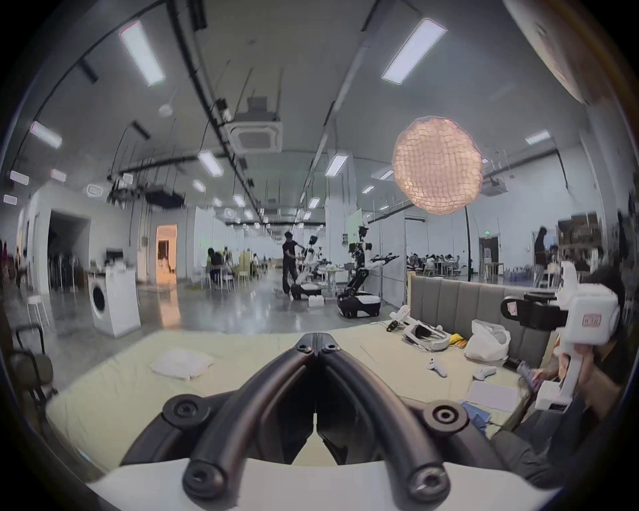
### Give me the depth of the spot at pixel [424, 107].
3.56 metres

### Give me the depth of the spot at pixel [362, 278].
3.10 metres

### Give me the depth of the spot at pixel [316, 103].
4.00 metres

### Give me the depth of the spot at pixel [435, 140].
1.11 metres

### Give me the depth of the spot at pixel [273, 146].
3.31 metres

